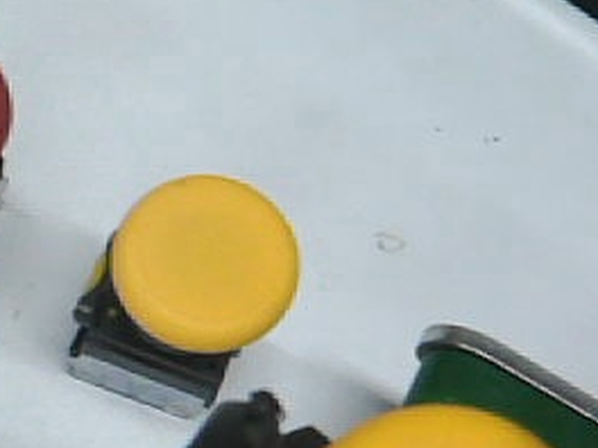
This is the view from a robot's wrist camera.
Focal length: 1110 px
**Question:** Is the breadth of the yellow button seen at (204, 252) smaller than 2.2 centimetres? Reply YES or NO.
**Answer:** NO

